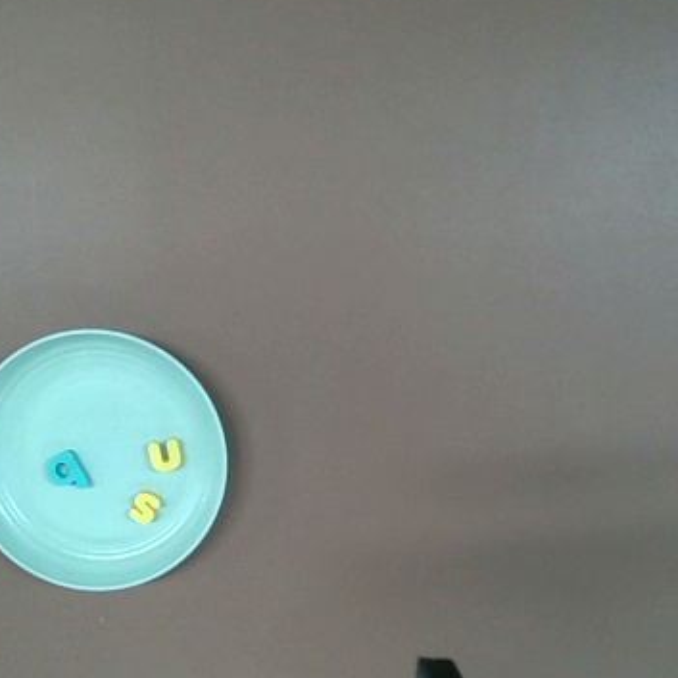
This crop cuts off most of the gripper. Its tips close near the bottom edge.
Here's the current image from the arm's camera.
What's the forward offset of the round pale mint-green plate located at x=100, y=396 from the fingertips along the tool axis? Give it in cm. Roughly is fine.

Approx. 41 cm.

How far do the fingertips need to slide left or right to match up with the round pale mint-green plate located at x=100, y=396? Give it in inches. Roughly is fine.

Left by 4 in.

